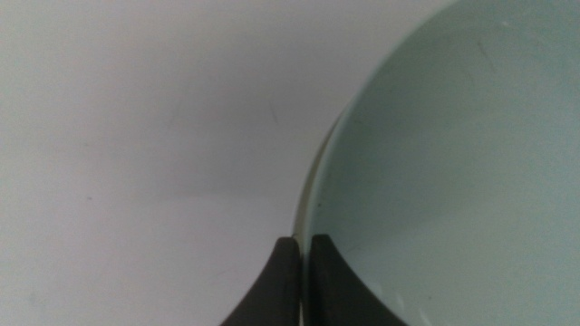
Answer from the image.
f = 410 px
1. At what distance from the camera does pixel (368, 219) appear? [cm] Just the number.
14.6
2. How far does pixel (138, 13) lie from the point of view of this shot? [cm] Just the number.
16.2
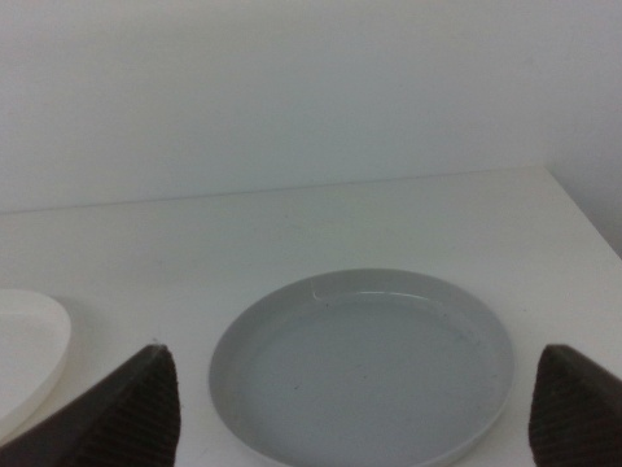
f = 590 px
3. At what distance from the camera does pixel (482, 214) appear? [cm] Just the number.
54.9
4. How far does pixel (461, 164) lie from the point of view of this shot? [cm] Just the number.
63.1
